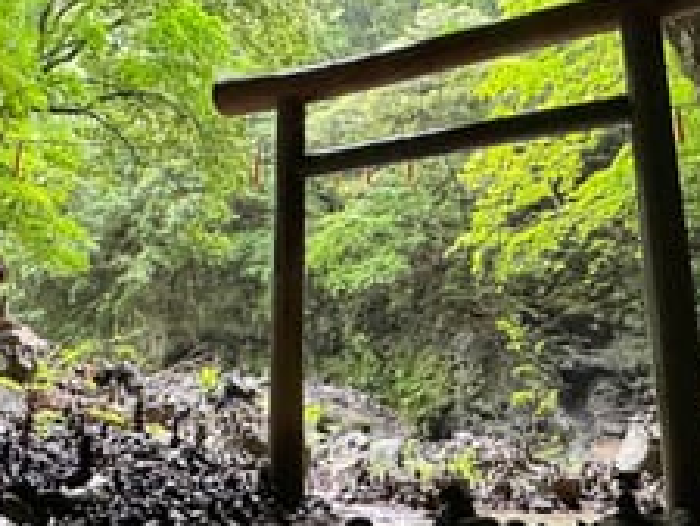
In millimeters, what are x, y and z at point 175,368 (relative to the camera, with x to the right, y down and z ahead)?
(-3931, 2333, 19468)

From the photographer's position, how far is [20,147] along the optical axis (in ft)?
37.1

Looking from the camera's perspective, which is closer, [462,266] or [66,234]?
[66,234]

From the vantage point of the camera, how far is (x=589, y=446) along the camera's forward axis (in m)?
15.3

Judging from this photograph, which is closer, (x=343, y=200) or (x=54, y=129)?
(x=54, y=129)

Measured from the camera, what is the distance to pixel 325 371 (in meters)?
19.0

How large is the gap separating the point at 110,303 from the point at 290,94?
588 inches

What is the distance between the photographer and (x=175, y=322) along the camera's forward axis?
20.6 metres

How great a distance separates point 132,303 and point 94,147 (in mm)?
5657

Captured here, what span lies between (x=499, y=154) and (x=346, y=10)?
14.4 meters

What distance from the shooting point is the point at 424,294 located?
18506 millimetres

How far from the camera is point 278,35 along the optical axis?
575 inches

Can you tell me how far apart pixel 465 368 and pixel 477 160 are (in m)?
6.57

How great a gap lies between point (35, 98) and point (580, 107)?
7.80 m

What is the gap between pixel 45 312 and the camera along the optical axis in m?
21.1

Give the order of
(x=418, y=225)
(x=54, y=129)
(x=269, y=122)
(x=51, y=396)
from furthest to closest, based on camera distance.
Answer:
1. (x=269, y=122)
2. (x=418, y=225)
3. (x=54, y=129)
4. (x=51, y=396)

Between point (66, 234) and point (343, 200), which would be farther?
point (343, 200)

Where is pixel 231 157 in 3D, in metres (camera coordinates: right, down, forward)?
(-2.03, -1.86, 14.33)

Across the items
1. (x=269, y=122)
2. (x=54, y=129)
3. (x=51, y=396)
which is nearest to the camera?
(x=51, y=396)

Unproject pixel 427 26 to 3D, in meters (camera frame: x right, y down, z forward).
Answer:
(1.77, -5.37, 18.27)

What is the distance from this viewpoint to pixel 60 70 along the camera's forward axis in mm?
13176

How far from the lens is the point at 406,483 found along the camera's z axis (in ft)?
28.7

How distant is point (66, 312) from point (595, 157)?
13.3 meters
